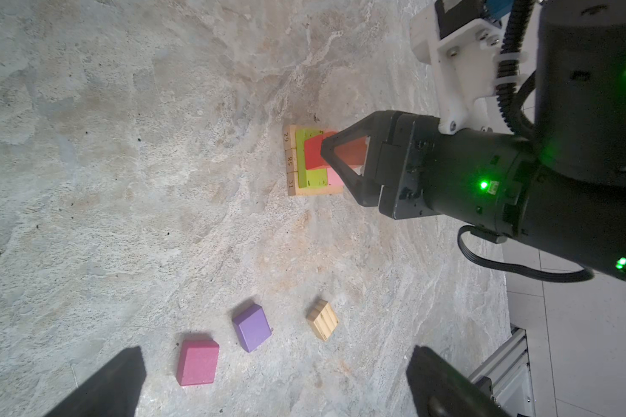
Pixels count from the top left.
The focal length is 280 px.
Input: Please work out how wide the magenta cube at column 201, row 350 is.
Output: about 1.3 inches
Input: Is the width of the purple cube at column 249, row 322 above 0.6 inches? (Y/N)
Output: Y
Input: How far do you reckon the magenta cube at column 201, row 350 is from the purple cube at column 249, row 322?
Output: about 2.0 inches
